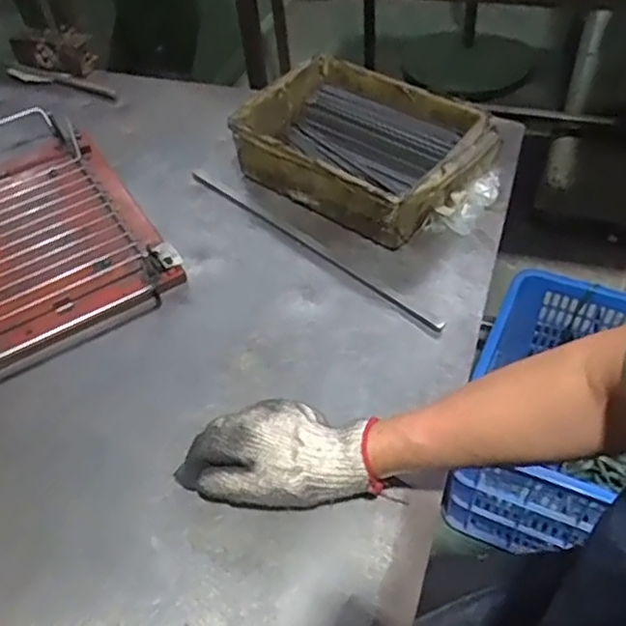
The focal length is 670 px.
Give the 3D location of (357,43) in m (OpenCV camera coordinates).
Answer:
(0.129, -0.772, 1.911)

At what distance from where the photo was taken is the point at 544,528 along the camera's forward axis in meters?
1.08

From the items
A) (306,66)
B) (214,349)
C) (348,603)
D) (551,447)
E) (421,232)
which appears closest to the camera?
(551,447)

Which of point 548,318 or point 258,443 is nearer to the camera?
point 258,443

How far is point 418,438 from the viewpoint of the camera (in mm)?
474

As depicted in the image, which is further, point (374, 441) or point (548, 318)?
point (548, 318)

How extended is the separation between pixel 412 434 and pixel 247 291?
27.0cm

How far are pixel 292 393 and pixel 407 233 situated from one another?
0.712 ft

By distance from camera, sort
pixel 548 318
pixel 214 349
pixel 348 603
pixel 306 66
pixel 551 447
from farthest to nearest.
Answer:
pixel 548 318, pixel 306 66, pixel 214 349, pixel 348 603, pixel 551 447

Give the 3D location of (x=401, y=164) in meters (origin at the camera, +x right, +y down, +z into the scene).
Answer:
(0.099, -0.166, 0.745)

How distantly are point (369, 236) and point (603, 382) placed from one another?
34.8cm

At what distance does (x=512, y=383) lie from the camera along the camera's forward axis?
1.438 ft

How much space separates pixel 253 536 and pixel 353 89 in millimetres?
569

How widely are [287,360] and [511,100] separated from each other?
5.527ft

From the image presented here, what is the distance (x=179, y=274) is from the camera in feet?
2.25

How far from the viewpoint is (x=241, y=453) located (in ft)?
1.64

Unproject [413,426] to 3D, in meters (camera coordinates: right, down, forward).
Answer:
(0.073, 0.082, 0.481)

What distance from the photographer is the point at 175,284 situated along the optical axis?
2.258 feet

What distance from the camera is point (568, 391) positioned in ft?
1.36

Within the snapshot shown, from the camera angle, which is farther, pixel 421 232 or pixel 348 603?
pixel 421 232

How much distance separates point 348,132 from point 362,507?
17.79 inches

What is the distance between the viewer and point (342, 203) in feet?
2.29

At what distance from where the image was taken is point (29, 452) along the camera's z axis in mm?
570
